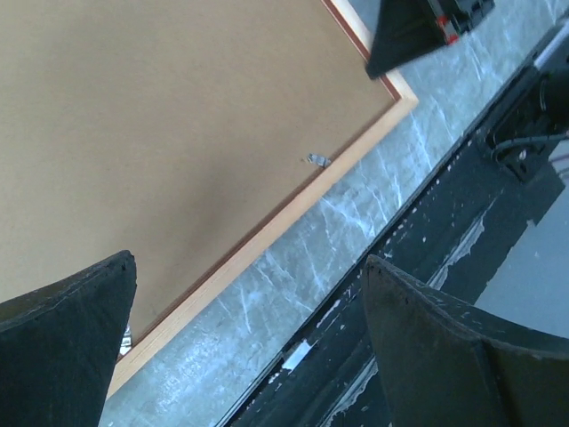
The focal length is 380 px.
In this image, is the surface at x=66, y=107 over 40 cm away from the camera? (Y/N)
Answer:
N
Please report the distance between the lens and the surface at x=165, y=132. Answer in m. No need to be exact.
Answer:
The depth is 0.30 m.
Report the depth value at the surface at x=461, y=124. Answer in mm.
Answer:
That's 405 mm.
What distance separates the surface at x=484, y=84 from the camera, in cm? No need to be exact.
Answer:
Estimated at 42 cm.
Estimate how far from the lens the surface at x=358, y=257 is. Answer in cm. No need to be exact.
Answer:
Somewhere near 35 cm.
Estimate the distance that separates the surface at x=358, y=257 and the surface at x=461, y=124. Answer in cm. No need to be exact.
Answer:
Roughly 18 cm.
